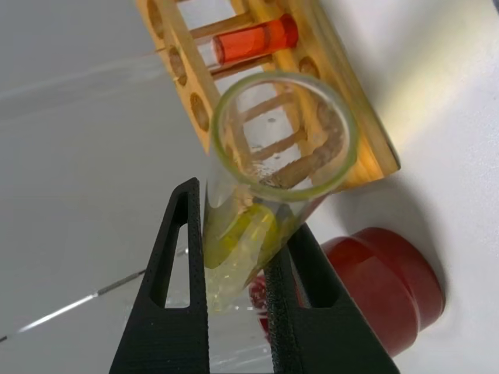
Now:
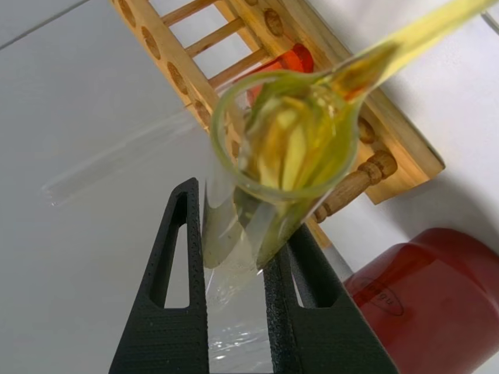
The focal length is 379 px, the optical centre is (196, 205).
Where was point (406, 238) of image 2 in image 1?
[346, 233]
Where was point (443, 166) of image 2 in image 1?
[398, 166]
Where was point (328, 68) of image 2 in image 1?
[313, 46]
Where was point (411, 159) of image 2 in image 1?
[371, 154]
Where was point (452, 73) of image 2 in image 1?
[431, 73]
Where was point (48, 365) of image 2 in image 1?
out of view
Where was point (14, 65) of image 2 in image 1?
out of view
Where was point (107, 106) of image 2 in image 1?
[67, 42]
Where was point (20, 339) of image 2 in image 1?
out of view
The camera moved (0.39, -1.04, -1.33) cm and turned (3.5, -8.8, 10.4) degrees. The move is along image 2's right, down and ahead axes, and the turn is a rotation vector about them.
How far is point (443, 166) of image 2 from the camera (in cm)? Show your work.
In image 1: (398, 166)
Lens distortion: small
Corrected for the turn = (398, 166) rotated by (-3.5, 8.8, -10.4) degrees = (468, 142)
Parallax in x = 468 - 443 = 25 px
Pixels from centre = 468 - 196 = 272 px
Depth = (focal length * move right - pixels from centre * move ahead) / parallax = (379 * 0.39 - 272 * (-1.33)) / 25 = (147.81 - (-361.76)) / 25 = 509.57 / 25 = 20.4 cm
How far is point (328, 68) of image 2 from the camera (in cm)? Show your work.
In image 1: (313, 46)
Lens distortion: small
Corrected for the turn = (313, 46) rotated by (-3.5, 8.8, -10.4) degrees = (346, 40)
Parallax in y = 40 - 68 = -28 px
Pixels from centre = 40 - 205 = -165 px
Depth = (focal length * move down - pixels from centre * move ahead) / parallax = (379 * (-1.04) - (-165) * (-1.33)) / (-28) = (-394.16 - 219.45) / (-28) = -613.61 / (-28) = 21.9 cm
